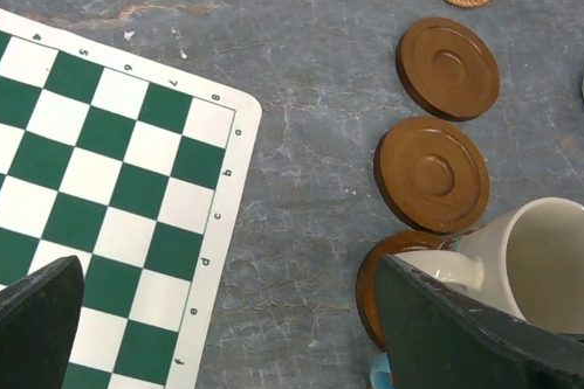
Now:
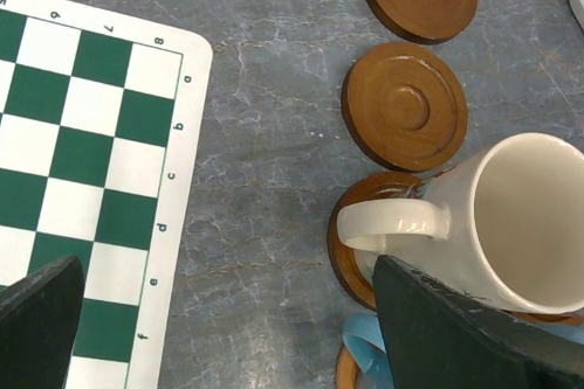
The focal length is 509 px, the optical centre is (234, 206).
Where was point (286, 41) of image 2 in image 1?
[327, 107]
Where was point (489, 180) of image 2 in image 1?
[517, 238]
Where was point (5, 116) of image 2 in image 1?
[76, 149]
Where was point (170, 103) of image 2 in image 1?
[221, 151]
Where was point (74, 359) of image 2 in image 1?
[113, 375]
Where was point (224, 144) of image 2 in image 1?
[266, 192]
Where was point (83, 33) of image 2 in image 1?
[151, 85]
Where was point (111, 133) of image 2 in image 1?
[167, 173]
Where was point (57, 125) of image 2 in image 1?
[121, 161]
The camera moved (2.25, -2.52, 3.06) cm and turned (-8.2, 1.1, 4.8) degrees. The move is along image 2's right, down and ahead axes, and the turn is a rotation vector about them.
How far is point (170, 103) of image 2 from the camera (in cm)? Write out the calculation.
Same point in image 1: (221, 151)
Lens distortion: small
Without the rotation = (221, 151) rotated by (8.2, -1.1, -4.8) degrees = (203, 77)
Shift in x = 203 - 170 = 33 px
Pixels from centre = 203 - 234 = -31 px
Depth = (focal length * move right - pixels from centre * move ahead) / shift = (509 * 2.25 - (-31) * 3.06) / 33 = (1145.25 - (-94.86)) / 33 = 1240.11 / 33 = 37.6 cm
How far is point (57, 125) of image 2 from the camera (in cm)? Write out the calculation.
Same point in image 1: (121, 161)
Lens distortion: small
Without the rotation = (121, 161) rotated by (8.2, -1.1, -4.8) degrees = (102, 96)
Shift in x = 102 - 57 = 45 px
Pixels from centre = 102 - 234 = -132 px
Depth = (focal length * move right - pixels from centre * move ahead) / shift = (509 * 2.25 - (-132) * 3.06) / 45 = (1145.25 - (-403.92)) / 45 = 1549.17 / 45 = 34.4 cm
